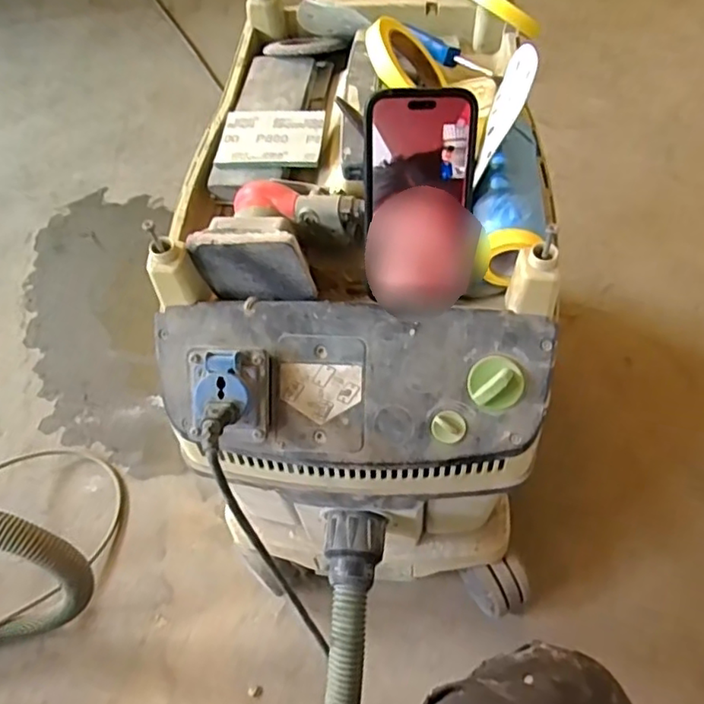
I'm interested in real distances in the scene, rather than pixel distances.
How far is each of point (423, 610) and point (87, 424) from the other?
60.7cm

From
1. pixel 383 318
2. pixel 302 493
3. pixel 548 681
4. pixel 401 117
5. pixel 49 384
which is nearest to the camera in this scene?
pixel 548 681

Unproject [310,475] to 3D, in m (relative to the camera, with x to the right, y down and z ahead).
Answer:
(-0.036, 0.107, 0.527)

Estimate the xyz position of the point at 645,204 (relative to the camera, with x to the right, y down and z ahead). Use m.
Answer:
(0.558, -0.281, 1.155)

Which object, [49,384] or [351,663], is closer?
[351,663]

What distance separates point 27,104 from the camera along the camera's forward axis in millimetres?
1505

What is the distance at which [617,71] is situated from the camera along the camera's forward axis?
1436mm

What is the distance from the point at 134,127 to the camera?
4.570ft

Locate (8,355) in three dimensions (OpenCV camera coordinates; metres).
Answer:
(-0.607, 0.006, 1.074)

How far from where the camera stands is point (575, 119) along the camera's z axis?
1356 millimetres

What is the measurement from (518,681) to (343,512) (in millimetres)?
272

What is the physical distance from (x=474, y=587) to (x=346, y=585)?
0.900 feet

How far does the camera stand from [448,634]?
2.562ft

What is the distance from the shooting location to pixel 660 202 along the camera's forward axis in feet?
3.783

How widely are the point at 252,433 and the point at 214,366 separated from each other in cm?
6.2

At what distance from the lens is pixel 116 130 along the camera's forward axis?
4.533 ft

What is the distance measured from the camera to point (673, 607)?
30.40 inches

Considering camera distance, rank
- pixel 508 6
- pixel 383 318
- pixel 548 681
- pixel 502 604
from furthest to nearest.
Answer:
pixel 502 604, pixel 508 6, pixel 383 318, pixel 548 681

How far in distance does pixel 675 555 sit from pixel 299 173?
69.2 cm

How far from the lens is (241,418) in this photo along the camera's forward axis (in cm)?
47.6

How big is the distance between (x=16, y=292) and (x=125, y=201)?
287 millimetres

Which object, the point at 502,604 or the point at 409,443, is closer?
the point at 409,443
